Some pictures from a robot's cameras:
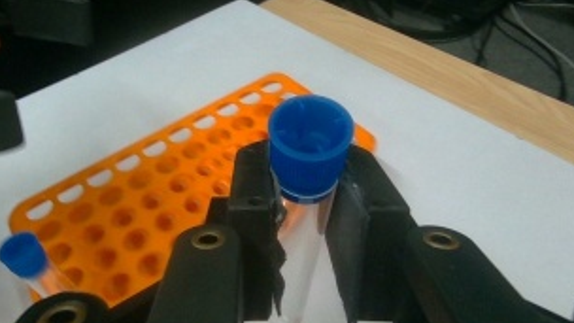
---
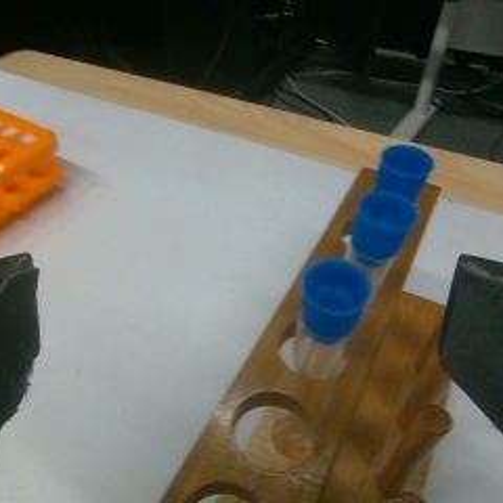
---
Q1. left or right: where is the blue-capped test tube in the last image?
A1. Right

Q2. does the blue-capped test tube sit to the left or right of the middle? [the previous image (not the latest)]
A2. Left

